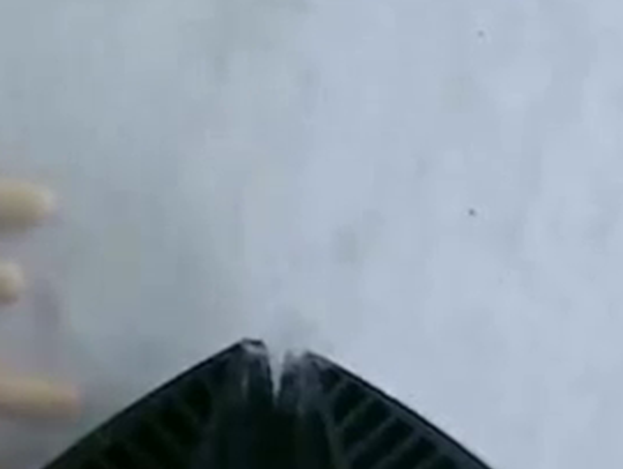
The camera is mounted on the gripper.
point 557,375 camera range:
15.1 cm.
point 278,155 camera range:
14.4 cm.
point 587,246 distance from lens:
15.4 cm.
